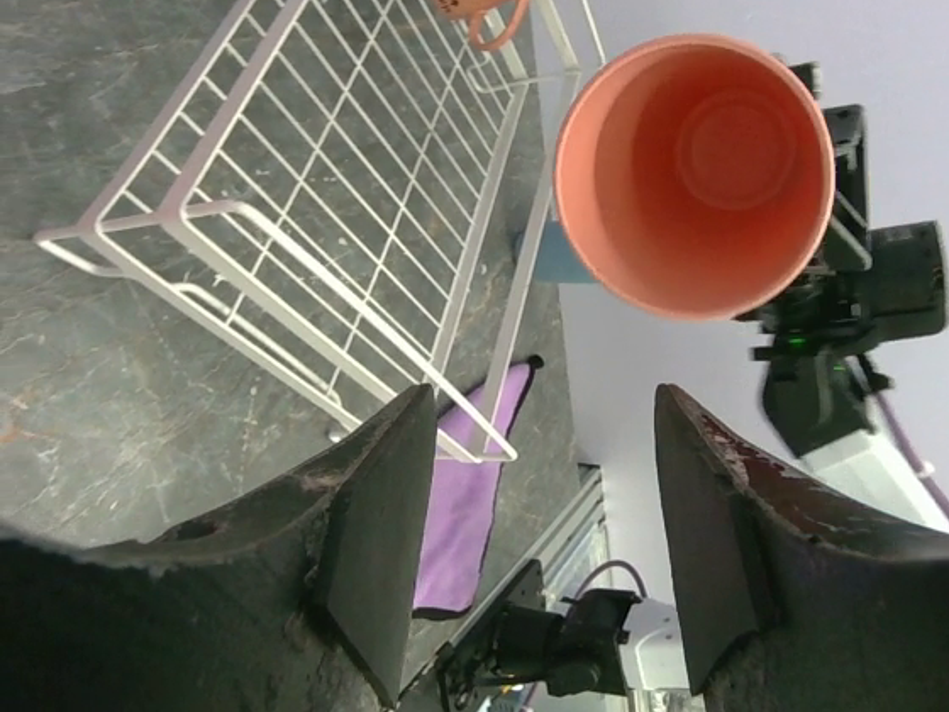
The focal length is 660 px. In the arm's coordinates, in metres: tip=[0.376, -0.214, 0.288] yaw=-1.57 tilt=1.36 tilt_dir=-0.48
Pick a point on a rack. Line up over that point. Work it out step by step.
Rack: at (302, 200)
Spot straight below the gripper: left of the picture
Gap right in the picture: about 0.186 m
Gap up in the picture: about 0.145 m
Picture right, in the arm's axes = (cos(yaw), sin(yaw)) = (cos(-1.57), sin(-1.57)) = (0.001, -1.000)
Picture up, in the arm's axes = (-sin(yaw), cos(yaw)) = (1.000, 0.001)
Move = gap right * picture right + gap up * picture up = 0.186 * (0.001, -1.000) + 0.145 * (1.000, 0.001) = (0.145, -0.186) m
Target = tip + move = (0.376, -0.214) + (0.145, -0.186) = (0.521, -0.400) m
Distance to move = sqrt(0.145^2 + (-0.186)^2) = 0.236 m
Lined up before moving (within 0.02 m)? 0.236 >= 0.02, so no
